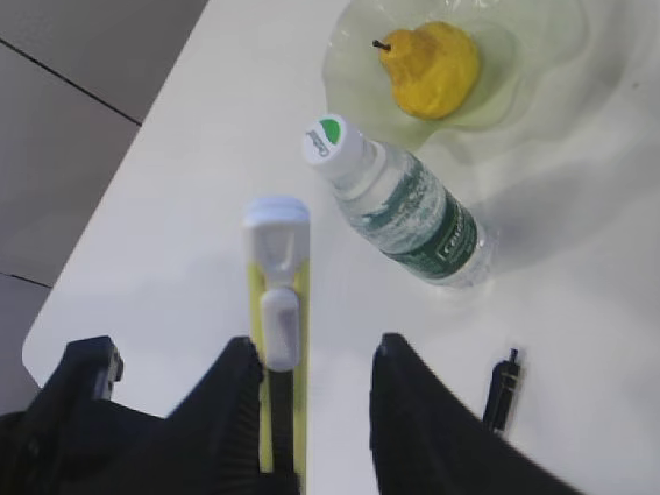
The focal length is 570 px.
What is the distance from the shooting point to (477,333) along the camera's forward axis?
40.9 cm

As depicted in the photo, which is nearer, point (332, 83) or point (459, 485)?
point (459, 485)

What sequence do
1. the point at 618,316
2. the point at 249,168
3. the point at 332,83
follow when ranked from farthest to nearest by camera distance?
1. the point at 249,168
2. the point at 332,83
3. the point at 618,316

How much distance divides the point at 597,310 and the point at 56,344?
64.2 cm

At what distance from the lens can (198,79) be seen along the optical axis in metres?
0.748

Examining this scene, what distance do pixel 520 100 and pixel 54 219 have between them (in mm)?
1035

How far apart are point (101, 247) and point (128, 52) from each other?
607mm

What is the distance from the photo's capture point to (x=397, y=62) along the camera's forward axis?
0.432m

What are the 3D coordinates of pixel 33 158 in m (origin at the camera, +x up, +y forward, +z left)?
(0.174, 1.113, 0.584)

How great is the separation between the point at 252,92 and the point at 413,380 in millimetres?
613

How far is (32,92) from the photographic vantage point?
3.514 ft

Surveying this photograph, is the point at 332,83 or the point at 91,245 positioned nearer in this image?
the point at 332,83

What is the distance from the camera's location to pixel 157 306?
636mm

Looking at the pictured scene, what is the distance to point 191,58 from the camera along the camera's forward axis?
0.775 m

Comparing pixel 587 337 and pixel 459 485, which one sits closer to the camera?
pixel 459 485

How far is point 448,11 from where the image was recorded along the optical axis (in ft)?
1.691

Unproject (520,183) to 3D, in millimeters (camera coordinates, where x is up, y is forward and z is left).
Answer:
(48, 429, -142)

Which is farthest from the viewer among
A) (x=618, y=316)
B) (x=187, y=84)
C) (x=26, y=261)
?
(x=26, y=261)

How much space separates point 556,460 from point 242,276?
327 millimetres

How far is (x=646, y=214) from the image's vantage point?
0.372 metres

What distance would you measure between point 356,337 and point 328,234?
103mm

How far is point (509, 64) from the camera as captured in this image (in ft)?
1.533

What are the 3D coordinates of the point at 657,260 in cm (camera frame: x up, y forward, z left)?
(-0.8, 35.9, -20.1)
